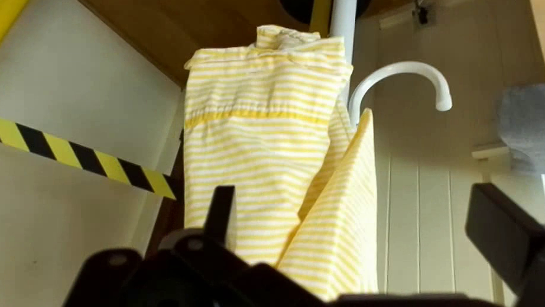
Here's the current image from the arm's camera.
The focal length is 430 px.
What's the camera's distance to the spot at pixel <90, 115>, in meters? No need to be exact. Approximately 1.74 meters
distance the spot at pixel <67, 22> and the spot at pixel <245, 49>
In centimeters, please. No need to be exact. Approximately 159 centimeters
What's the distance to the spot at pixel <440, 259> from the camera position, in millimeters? Approximately 1059 millimeters
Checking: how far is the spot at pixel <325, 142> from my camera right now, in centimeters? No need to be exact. Approximately 41 centimeters
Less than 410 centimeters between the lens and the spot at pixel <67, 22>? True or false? True
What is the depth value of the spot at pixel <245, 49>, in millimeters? Approximately 422 millimeters
